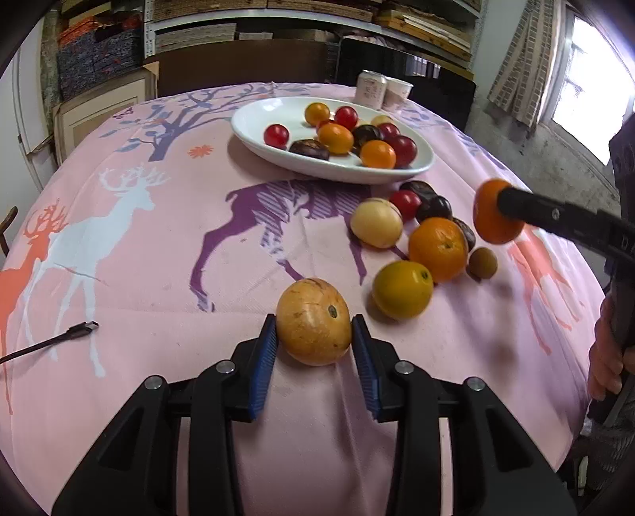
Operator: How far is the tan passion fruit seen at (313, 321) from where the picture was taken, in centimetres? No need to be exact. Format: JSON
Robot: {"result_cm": 11}
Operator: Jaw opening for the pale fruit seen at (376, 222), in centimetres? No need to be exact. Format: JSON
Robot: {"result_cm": 4}
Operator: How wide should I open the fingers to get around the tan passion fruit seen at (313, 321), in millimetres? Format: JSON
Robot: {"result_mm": 36}
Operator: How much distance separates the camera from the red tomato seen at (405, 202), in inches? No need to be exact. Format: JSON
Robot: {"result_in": 8}
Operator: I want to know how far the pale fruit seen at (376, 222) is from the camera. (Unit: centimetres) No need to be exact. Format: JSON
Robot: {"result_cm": 17}
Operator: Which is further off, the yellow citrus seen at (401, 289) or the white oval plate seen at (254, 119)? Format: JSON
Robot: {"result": "white oval plate"}
